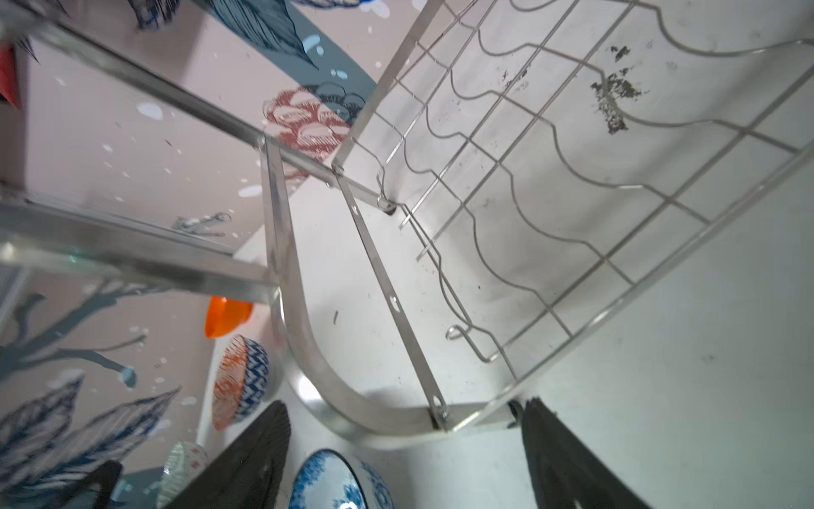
How far is the blue-floral bowl at [337, 481] from where the fingertips are? (in mm)
222 mm

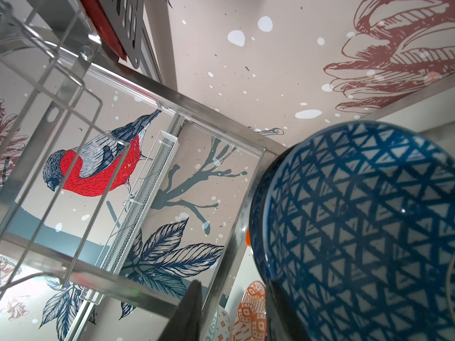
How far is the dish rack at [77, 58] from where the fingertips are? (in mm)
218 mm

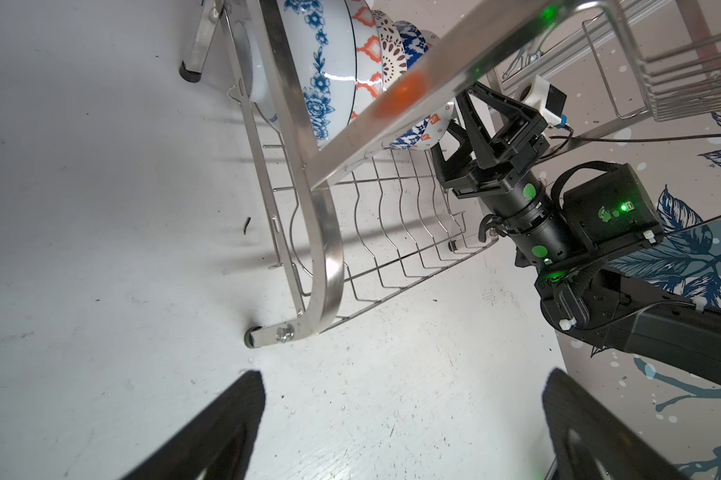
How far is the dish rack at [416, 242] from where the fingertips are? (in mm)
319 mm

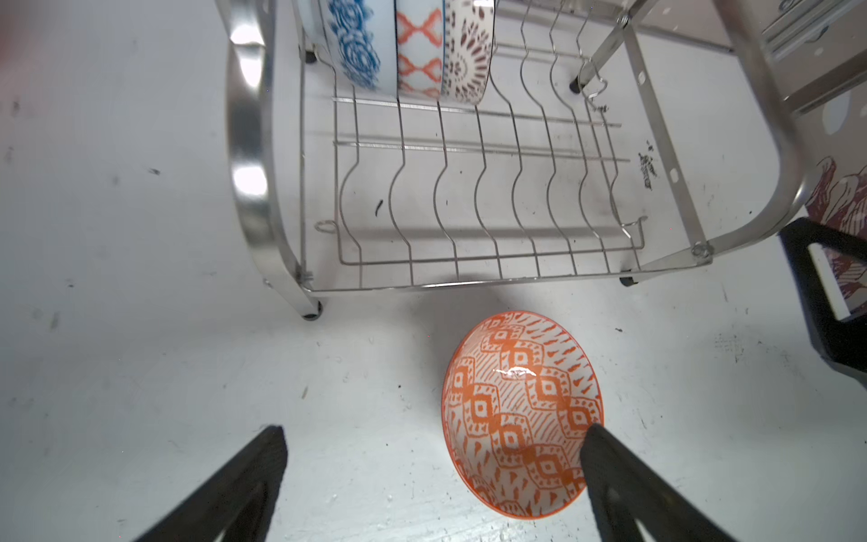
How far is the dish rack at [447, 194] from where the fingertips are? (in mm)
225 mm

